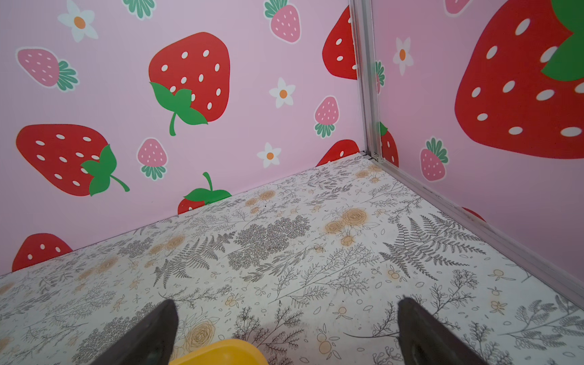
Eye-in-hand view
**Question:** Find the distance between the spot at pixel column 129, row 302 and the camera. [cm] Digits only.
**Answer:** 36.1

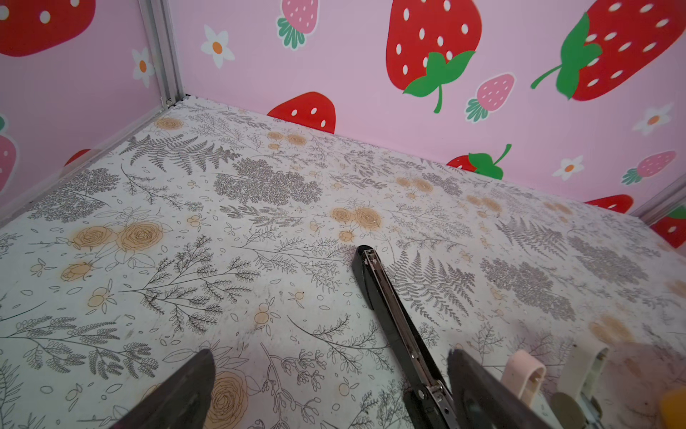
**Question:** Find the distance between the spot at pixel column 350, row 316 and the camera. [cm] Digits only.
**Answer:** 25.0

